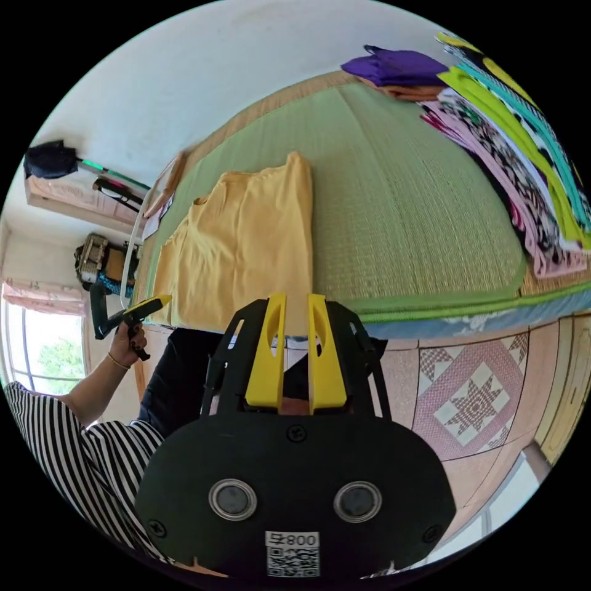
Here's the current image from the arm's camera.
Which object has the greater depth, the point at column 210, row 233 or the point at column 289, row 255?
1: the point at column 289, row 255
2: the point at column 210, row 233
2

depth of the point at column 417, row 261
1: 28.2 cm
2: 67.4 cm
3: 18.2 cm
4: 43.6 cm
3

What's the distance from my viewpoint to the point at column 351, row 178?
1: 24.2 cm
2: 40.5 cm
1

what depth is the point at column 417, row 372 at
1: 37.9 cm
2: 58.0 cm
2

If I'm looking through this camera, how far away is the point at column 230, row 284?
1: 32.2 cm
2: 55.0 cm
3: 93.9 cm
1

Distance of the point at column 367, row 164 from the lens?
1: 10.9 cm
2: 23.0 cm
2

